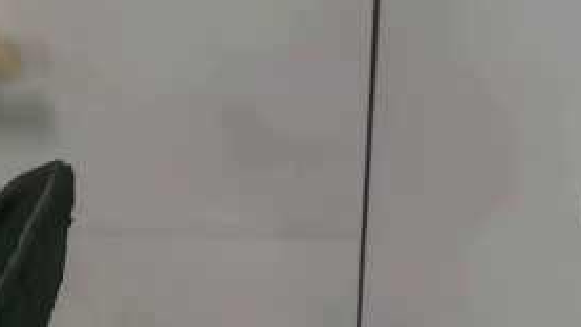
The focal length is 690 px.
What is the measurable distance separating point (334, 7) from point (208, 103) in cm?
6.4

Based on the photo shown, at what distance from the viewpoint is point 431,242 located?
1.074 ft

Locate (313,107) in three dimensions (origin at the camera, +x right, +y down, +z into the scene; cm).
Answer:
(0.9, -2.2, 28.0)

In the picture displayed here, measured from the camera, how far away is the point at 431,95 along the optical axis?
275 mm

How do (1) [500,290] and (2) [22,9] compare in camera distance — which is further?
(1) [500,290]

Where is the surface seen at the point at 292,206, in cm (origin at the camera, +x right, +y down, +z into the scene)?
(0.1, 2.0, 31.3)

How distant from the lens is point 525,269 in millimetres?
339

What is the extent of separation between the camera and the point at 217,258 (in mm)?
335

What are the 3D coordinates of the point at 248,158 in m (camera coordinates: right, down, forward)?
(-0.018, -0.002, 0.296)

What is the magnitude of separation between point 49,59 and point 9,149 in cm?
5.1

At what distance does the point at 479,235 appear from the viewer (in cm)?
32.5

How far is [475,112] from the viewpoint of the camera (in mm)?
280

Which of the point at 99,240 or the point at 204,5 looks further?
the point at 99,240

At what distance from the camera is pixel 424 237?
0.325 metres

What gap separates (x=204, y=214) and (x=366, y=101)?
93 millimetres

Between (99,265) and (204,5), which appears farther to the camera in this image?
(99,265)

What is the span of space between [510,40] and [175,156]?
143 mm

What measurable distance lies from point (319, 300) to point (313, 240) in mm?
45

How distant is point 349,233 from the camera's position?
0.324 meters

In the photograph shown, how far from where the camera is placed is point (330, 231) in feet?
1.060

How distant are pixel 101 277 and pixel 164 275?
1.27 inches
